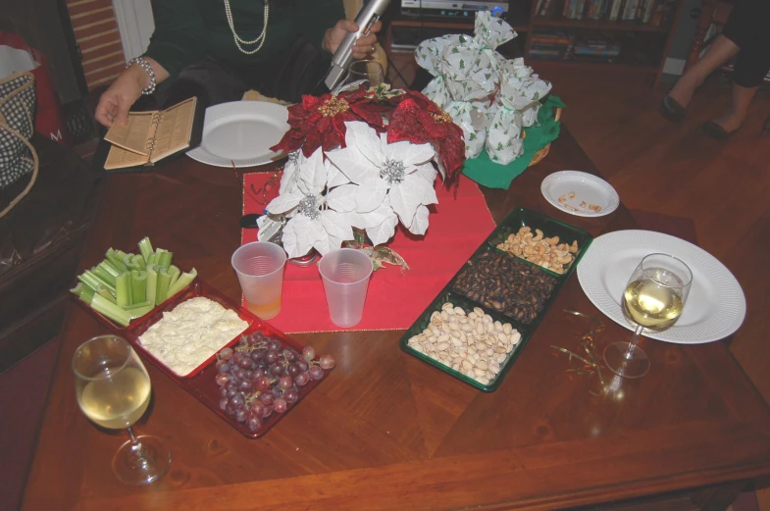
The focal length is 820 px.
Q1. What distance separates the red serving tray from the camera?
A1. From where the picture was taken, the red serving tray is about 100.2cm away.

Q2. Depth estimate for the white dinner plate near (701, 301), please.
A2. The range from the camera to the white dinner plate near (701, 301) is 111.9cm.

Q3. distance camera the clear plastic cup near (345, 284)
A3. From the viewpoint of this photo, the clear plastic cup near (345, 284) is 100.4cm away.

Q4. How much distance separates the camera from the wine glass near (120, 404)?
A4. The camera sees the wine glass near (120, 404) at a depth of 86.7cm.

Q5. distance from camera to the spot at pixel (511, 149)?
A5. The spot at pixel (511, 149) lies at roughly 127.9cm from the camera.

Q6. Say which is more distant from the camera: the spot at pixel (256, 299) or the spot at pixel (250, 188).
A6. In this photo, of the spot at pixel (256, 299) and the spot at pixel (250, 188), the more distant one is the spot at pixel (250, 188).

